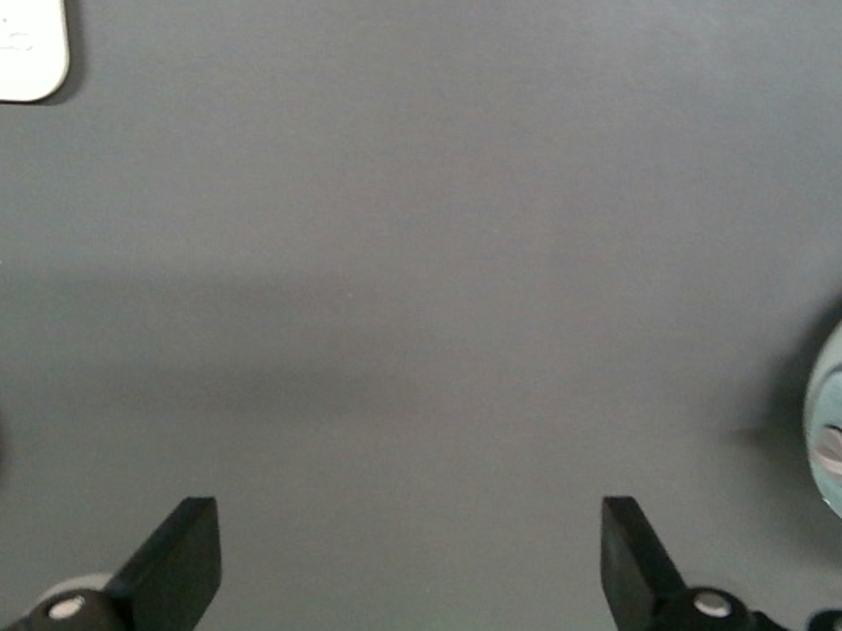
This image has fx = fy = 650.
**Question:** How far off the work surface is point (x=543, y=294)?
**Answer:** It's 0.000 metres up.

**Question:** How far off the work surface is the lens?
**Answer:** It's 0.494 metres up.

